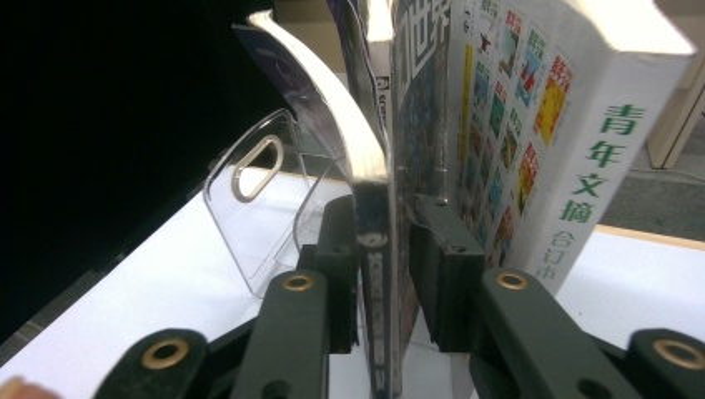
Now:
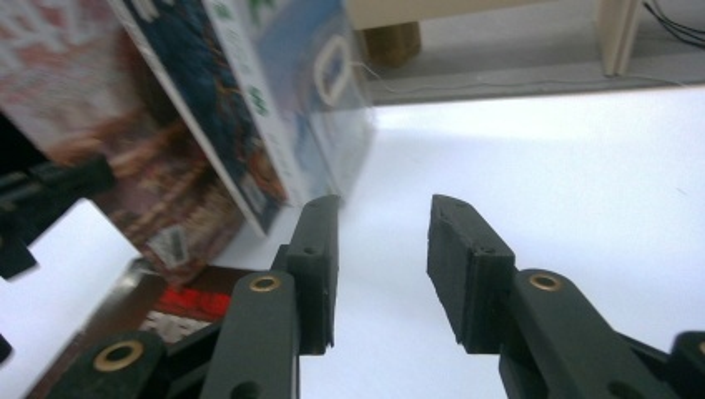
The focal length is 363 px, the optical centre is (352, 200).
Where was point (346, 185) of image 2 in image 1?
hidden
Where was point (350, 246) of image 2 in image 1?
out of view
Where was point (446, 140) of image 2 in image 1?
[611, 289]
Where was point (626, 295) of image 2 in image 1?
out of view
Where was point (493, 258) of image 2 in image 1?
on the gripper
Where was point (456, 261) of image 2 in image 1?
on the gripper
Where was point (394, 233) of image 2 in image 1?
out of view
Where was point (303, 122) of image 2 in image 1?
hidden
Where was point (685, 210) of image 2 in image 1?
out of view
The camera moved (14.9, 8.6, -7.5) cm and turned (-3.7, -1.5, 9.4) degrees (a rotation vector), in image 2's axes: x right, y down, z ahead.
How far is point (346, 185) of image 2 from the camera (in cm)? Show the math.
Same point in image 1: hidden, so can't triangulate
Estimated depth ≈ 38.1 cm
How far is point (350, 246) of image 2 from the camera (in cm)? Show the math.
Same point in image 1: out of view, so can't triangulate
Estimated depth ≈ 33.1 cm
